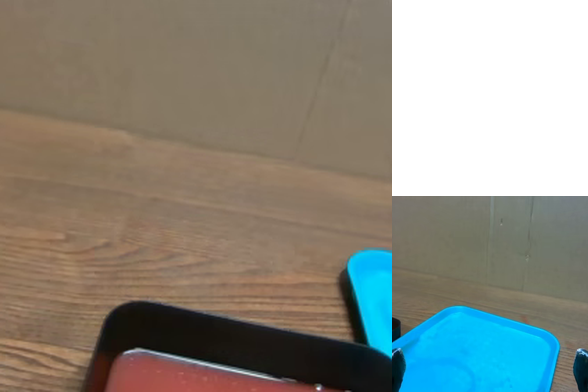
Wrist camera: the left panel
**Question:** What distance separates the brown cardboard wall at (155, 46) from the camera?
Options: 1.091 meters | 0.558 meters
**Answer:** 0.558 meters

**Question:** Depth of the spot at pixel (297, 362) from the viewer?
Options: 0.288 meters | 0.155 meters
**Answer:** 0.288 meters

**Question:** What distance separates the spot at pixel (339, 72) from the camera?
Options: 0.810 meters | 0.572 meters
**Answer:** 0.572 meters

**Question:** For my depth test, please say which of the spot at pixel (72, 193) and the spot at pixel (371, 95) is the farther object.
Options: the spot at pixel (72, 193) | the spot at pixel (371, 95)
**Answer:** the spot at pixel (371, 95)

